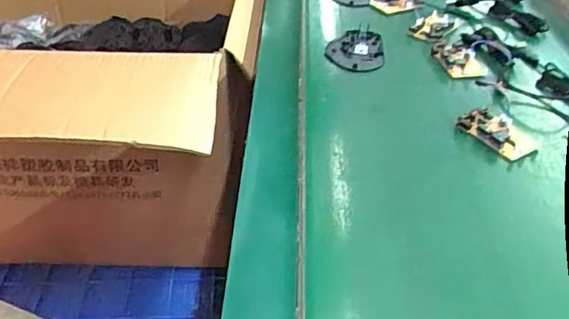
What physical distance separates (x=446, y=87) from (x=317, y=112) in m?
0.178

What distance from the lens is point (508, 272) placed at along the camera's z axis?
1.383 ft

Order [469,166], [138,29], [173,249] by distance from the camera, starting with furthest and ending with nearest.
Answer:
[138,29]
[173,249]
[469,166]

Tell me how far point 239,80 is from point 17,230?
45.0 cm

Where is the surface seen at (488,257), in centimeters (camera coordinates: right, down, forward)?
(16.2, 7.8, 43.2)

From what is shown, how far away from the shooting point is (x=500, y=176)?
531mm

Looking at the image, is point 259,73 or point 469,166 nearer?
point 469,166

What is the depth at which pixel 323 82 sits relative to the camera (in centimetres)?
66.0

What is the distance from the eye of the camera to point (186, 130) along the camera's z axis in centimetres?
67.6

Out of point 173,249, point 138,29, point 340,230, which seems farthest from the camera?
point 138,29

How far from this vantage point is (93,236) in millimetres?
870

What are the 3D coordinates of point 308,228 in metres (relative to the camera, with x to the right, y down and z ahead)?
(0.020, 0.058, 0.457)

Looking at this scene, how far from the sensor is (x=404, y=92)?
646 mm

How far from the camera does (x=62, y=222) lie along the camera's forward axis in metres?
0.848

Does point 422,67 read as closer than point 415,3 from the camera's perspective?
Yes

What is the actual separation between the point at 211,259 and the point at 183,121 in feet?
1.052

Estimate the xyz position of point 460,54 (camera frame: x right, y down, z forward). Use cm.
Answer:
(23.1, -13.9, 71.4)

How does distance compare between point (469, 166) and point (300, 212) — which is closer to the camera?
point (300, 212)

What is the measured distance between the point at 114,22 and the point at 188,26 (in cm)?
14.1

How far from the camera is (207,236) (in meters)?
0.872

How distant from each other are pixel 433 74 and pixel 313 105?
179 mm

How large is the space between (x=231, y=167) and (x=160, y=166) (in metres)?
0.102

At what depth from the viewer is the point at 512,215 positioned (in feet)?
1.571
